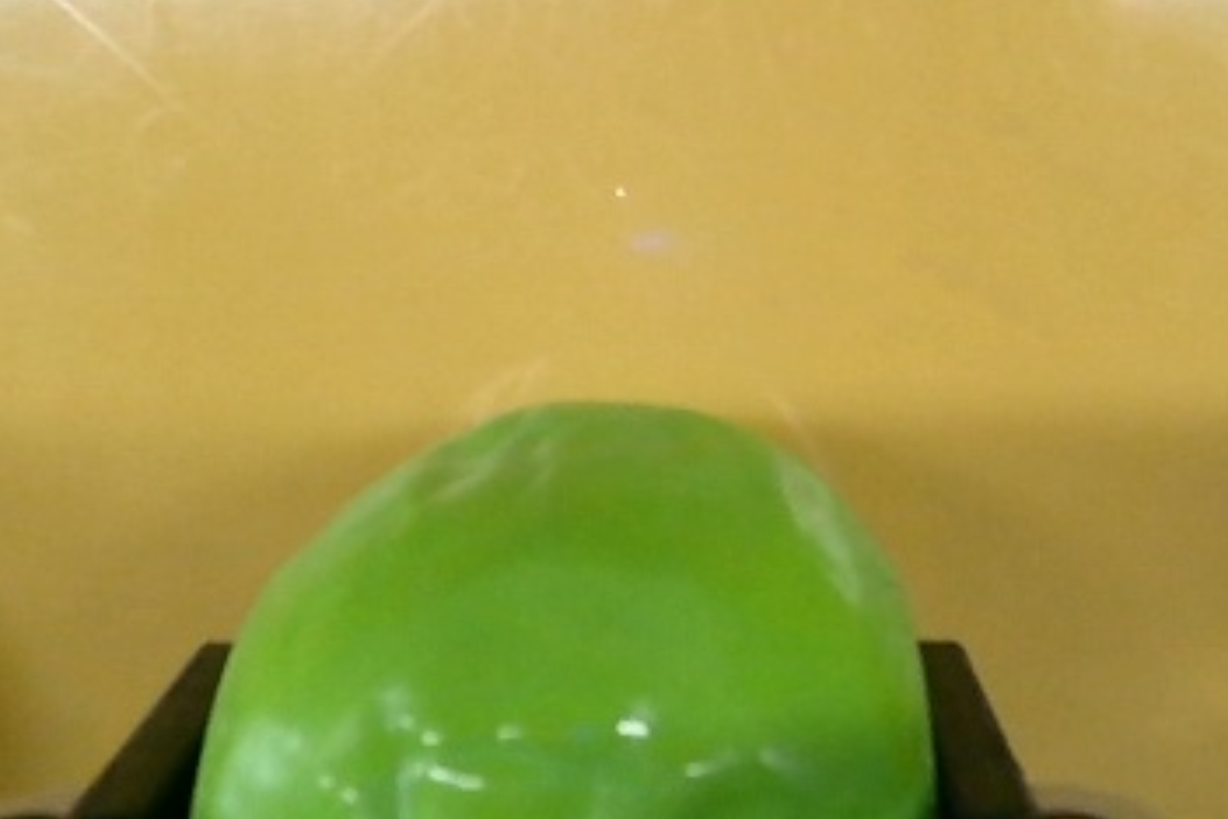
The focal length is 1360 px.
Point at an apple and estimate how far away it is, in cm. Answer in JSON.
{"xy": [568, 740], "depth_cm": 10.9}
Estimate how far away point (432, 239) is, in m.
0.18
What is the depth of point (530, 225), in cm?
17.6
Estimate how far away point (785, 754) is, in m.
0.11
